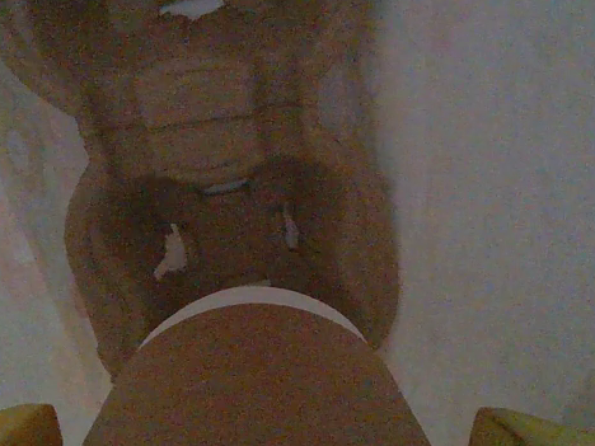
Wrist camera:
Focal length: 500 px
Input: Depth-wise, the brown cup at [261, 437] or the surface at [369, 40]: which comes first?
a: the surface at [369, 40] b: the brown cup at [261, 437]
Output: b
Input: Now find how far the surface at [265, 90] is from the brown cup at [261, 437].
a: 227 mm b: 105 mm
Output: b
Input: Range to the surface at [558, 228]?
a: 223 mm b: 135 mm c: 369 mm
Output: a
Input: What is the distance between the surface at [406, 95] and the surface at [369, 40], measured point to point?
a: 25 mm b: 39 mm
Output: a
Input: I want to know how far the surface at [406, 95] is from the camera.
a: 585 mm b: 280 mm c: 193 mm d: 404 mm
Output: c
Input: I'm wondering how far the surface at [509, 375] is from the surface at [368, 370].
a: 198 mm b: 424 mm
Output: a
